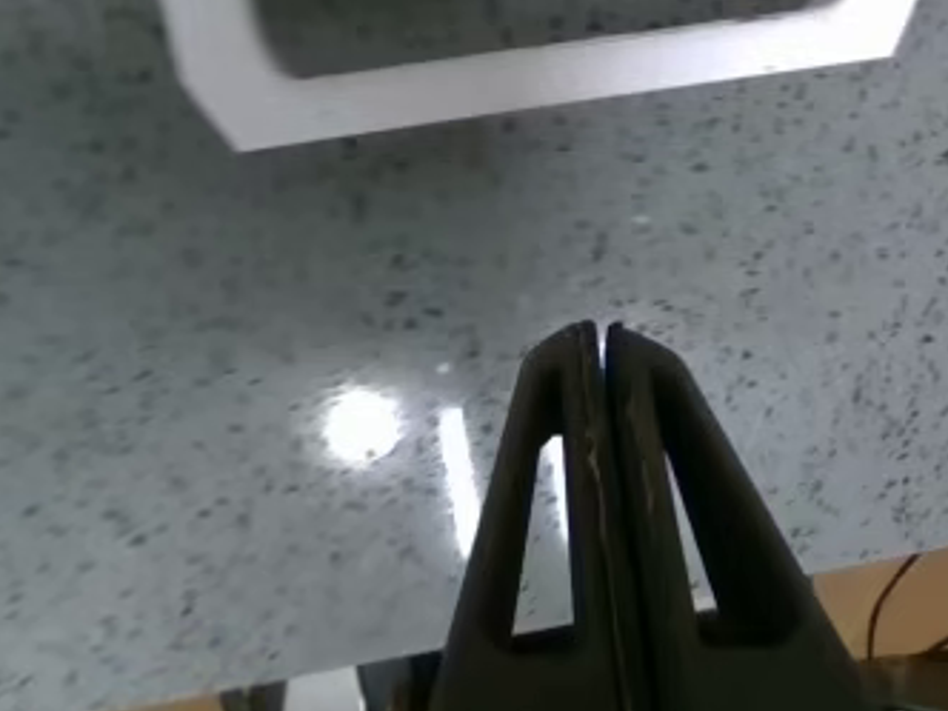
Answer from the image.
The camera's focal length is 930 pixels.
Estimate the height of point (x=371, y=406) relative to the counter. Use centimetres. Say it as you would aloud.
Zero centimetres.
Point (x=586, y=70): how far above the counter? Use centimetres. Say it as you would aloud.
Three centimetres.
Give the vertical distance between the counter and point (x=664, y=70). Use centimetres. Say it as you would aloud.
Three centimetres.
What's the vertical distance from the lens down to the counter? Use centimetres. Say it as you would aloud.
Twenty-two centimetres.
